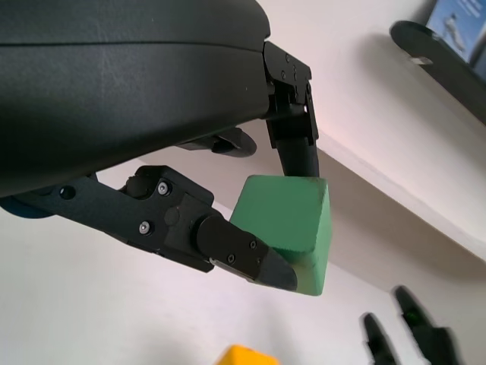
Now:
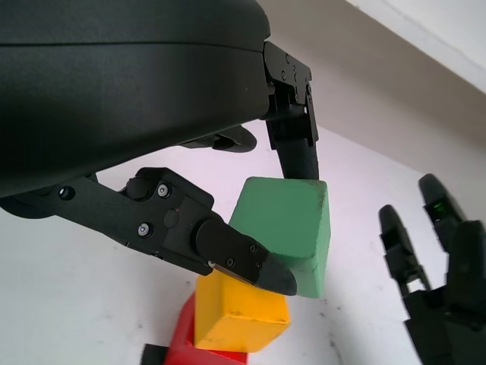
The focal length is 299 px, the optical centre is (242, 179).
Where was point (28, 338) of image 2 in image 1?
out of view
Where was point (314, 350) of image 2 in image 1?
out of view
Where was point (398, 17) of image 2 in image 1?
[349, 151]
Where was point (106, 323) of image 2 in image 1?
out of view
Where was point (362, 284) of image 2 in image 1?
out of view
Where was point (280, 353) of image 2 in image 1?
out of view
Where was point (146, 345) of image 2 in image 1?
out of view
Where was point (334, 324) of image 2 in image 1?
out of view
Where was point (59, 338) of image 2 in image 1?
out of view
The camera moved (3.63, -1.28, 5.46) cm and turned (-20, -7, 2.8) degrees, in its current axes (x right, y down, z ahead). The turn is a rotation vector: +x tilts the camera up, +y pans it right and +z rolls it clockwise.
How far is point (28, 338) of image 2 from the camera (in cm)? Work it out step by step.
Match in image 1: out of view, so can't triangulate
Depth ≈ 18.4 cm
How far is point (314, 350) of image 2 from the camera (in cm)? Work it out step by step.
Match in image 1: out of view, so can't triangulate
Depth ≈ 27.7 cm
